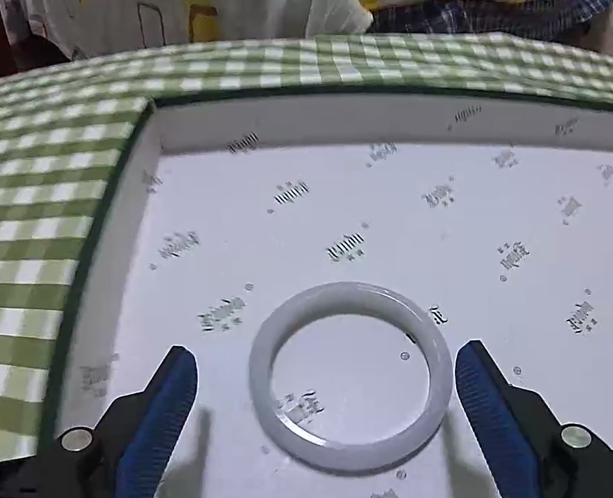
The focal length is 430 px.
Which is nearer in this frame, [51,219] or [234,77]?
[51,219]

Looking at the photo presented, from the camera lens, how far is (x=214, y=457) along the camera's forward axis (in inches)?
4.92

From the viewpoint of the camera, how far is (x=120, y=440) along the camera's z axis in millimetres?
75

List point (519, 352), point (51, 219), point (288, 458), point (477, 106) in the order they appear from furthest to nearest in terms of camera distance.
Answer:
point (477, 106)
point (51, 219)
point (519, 352)
point (288, 458)

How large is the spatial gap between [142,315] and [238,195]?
0.08 m

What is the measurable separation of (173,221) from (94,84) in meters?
0.19

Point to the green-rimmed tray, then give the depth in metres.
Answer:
(98, 222), 0.152 metres

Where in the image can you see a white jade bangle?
(350, 377)

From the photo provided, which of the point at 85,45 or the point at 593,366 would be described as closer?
the point at 593,366

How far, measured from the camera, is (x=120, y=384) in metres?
0.14

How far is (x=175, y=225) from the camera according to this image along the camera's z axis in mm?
192

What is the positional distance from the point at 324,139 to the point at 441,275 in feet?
0.34

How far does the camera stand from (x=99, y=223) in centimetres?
15.2

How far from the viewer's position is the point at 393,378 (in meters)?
0.14

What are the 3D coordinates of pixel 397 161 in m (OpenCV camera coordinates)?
(0.048, -0.046, 0.222)

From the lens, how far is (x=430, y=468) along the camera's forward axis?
0.396 feet

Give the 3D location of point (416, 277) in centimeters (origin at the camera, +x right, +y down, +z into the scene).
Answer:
(4.5, 1.2, 17.2)

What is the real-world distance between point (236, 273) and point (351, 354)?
58 millimetres

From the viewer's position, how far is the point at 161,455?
8.5cm
